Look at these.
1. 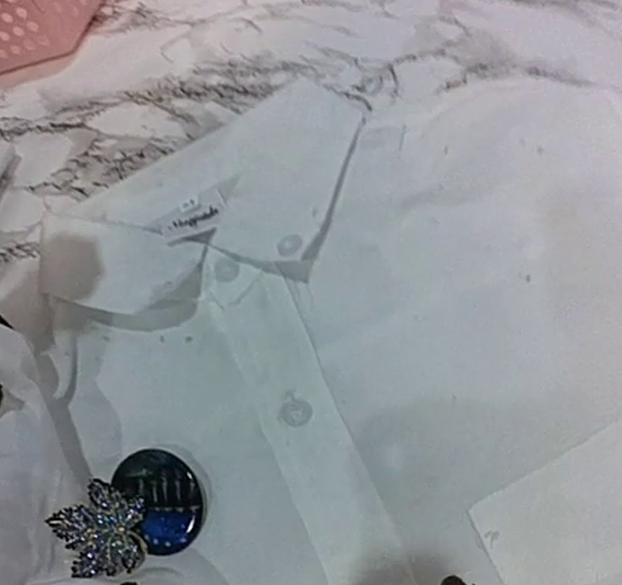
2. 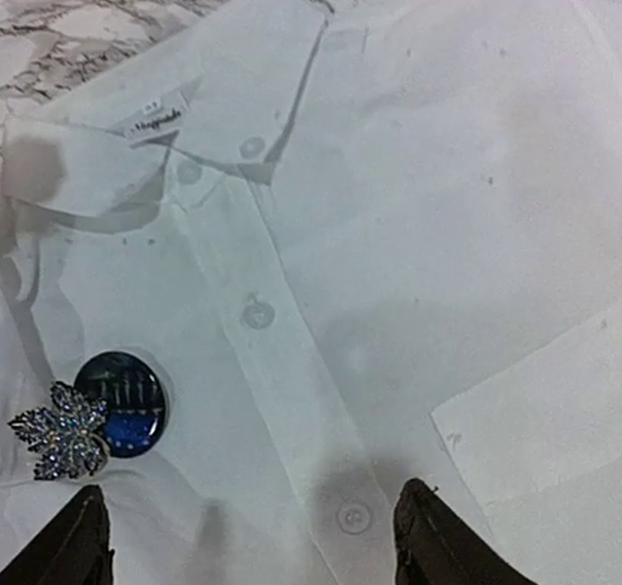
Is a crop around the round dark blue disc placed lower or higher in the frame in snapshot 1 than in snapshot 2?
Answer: Lower.
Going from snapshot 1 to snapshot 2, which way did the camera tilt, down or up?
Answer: Down.
